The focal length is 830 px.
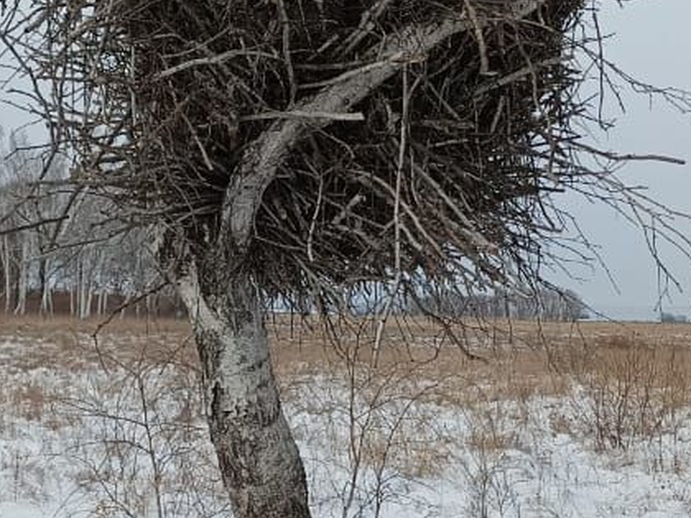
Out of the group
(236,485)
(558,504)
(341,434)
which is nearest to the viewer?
(236,485)

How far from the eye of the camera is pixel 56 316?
44.0 m

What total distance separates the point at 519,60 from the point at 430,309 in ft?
2.73

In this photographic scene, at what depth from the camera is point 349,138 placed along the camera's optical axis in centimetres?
257

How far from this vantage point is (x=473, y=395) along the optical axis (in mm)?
13388

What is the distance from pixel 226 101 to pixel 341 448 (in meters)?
6.42

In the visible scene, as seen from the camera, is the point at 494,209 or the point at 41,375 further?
the point at 41,375

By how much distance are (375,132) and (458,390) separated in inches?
474

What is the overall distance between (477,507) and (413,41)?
5.03 meters

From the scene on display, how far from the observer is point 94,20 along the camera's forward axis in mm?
2275

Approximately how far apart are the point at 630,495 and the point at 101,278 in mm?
5496

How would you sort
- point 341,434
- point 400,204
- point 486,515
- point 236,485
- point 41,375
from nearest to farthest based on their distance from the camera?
point 400,204 → point 236,485 → point 486,515 → point 341,434 → point 41,375

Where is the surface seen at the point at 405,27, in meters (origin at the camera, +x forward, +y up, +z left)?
(2.33, 0.65, -0.16)

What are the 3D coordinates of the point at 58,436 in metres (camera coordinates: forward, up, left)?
(9.26, -2.01, 3.29)

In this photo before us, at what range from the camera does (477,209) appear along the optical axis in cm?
271

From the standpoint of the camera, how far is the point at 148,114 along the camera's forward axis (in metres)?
2.45

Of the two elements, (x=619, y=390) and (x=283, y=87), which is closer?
(x=283, y=87)

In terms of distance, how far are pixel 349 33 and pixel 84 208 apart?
106 centimetres

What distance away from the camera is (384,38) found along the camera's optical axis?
233 cm

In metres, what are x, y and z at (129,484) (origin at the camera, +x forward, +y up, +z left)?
(6.38, -1.75, 1.70)

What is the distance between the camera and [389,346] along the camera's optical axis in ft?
10.6

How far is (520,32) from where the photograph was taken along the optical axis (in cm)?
247
